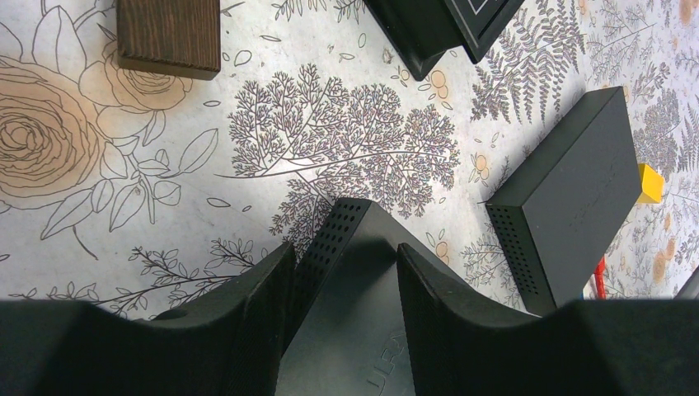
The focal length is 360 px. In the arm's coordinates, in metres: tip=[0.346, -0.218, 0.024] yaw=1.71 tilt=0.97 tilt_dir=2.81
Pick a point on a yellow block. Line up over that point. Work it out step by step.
Yellow block: at (651, 179)
Where the gripper would land: (346, 246)
Gap right in the picture: about 0.323 m
Gap up in the picture: about 0.033 m
Picture right, in the arm's axes = (cos(yaw), sin(yaw)) = (cos(1.71), sin(1.71)) = (-0.139, 0.990)
Picture up, in the arm's axes = (-sin(yaw), cos(yaw)) = (-0.990, -0.139)
Move = gap right * picture right + gap up * picture up = 0.323 * (-0.139, 0.990) + 0.033 * (-0.990, -0.139) = (-0.078, 0.315) m
New position = tip + move = (0.346, -0.218) + (-0.078, 0.315) = (0.268, 0.097) m
Length of the move = sqrt((-0.078)^2 + 0.315^2) = 0.325 m
Lined up before the move (within 0.02 m)? 0.325 >= 0.02, so no
